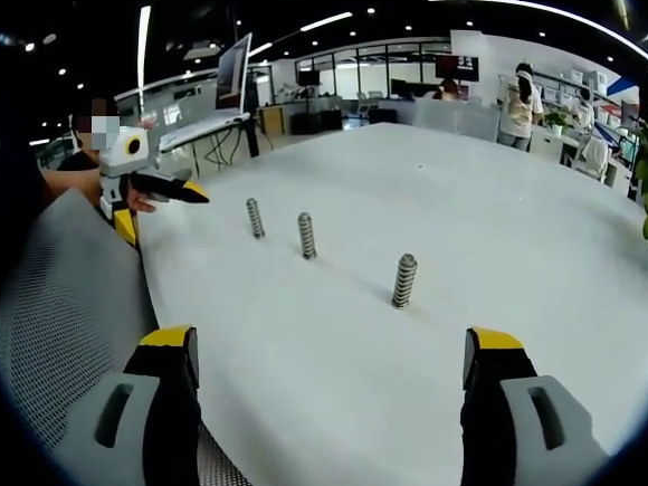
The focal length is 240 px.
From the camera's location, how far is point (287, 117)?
15.405 ft

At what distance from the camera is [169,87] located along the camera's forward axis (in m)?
3.875

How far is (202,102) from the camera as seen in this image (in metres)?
4.343

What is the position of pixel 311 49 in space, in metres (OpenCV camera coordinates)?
(-0.340, -5.124, 4.761)

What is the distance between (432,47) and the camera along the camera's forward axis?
123.13 inches

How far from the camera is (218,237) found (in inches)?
13.78

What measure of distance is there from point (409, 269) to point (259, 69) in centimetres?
672.8

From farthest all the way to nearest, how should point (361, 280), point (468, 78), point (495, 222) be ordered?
point (468, 78), point (495, 222), point (361, 280)

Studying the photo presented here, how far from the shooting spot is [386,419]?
13.1 centimetres

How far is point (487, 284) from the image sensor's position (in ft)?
0.716

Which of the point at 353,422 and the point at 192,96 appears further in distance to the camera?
the point at 192,96

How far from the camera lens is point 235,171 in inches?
25.24

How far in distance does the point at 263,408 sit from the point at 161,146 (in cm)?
61.6

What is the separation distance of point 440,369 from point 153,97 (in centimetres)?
657.6

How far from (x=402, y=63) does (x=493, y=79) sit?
2091 millimetres

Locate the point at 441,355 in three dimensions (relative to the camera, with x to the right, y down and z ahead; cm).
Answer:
(9.9, 9.6, 16.6)

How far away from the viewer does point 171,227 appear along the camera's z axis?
0.397m

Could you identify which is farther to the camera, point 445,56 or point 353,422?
point 445,56

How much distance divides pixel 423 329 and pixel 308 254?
0.513 ft

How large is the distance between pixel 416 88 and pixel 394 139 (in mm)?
4350

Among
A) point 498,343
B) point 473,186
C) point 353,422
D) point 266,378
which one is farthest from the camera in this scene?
point 473,186

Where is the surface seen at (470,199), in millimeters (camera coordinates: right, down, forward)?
(279, -79, 382)

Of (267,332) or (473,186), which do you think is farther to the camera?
(473,186)
